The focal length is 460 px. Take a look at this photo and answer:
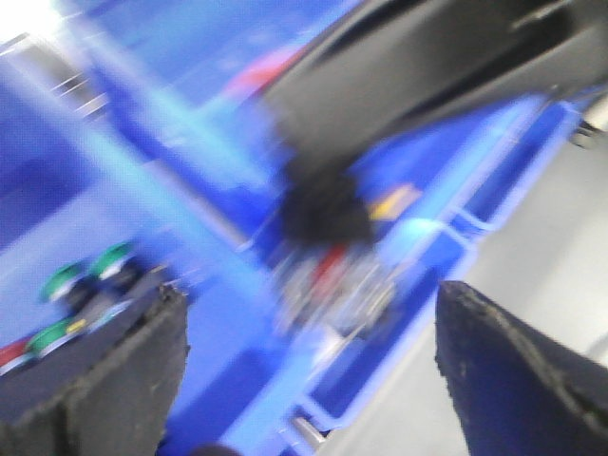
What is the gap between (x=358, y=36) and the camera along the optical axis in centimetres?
10.4

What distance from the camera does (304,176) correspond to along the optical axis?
0.13 meters

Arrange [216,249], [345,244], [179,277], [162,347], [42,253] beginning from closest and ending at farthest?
[162,347] < [345,244] < [216,249] < [179,277] < [42,253]

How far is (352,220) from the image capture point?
147mm

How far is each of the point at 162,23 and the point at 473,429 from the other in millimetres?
438

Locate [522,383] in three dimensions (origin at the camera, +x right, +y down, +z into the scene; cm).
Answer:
(3.6, 2.9, 7.7)

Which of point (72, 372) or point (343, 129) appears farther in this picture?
point (343, 129)

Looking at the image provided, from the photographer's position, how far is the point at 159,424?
98 mm

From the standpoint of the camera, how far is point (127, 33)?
1.356 feet

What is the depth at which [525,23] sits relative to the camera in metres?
0.10

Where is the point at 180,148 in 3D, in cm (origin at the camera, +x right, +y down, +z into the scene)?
(-8.3, -3.9, 31.4)

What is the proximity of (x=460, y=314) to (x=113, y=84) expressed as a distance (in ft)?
1.04

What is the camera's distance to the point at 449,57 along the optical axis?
102 millimetres

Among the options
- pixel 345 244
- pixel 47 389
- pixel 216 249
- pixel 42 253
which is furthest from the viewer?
pixel 42 253

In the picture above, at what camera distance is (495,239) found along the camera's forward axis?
1397mm

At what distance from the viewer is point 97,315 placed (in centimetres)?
36.3

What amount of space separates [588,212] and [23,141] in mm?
1534

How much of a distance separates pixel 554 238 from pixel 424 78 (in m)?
1.49

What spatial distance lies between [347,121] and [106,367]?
7.2cm

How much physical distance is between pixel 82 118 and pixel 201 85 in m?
0.24

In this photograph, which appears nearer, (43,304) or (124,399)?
(124,399)

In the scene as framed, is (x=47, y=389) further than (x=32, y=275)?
No

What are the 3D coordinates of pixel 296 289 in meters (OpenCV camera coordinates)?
(-0.003, 0.032, 0.183)
